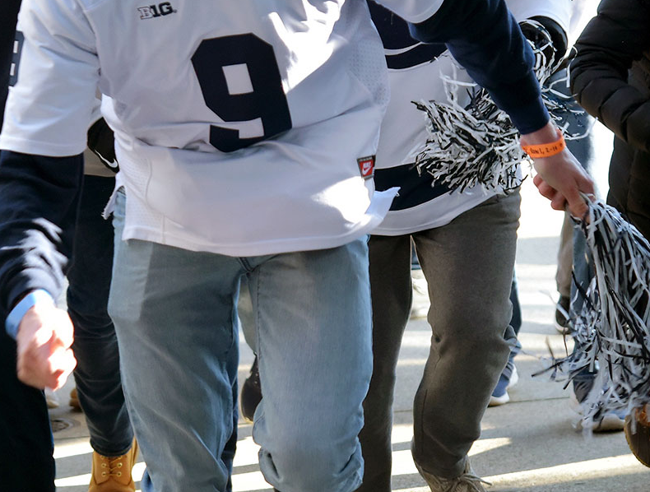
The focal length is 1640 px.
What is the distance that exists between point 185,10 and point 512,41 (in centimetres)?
77

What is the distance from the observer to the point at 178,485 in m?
3.41

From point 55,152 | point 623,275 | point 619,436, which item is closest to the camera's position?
point 55,152

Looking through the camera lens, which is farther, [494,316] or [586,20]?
[586,20]

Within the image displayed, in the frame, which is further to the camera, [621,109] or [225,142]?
[621,109]

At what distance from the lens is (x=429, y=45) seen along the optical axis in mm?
4237

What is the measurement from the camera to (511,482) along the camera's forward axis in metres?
5.46

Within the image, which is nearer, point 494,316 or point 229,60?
point 229,60

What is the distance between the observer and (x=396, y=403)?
21.4ft

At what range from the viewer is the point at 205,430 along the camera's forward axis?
3.42 m

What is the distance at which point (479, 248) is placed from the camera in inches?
172

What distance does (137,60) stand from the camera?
328 centimetres

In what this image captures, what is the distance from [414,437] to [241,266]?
1.16 m

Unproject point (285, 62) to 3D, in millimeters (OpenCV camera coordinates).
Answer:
(-81, -373, 3321)

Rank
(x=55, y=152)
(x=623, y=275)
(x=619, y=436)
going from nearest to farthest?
(x=55, y=152) < (x=623, y=275) < (x=619, y=436)

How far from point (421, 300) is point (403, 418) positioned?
6.71ft

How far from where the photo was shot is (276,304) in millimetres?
3482

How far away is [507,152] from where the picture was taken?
4189mm

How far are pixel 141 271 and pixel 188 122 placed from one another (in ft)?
1.09

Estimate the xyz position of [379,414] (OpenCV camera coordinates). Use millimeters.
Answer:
(145, 452, 4461)

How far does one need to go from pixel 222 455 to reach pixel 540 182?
39.3 inches

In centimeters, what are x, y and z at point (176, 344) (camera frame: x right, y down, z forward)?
(-31, 21, 341)

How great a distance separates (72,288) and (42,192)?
2054 mm
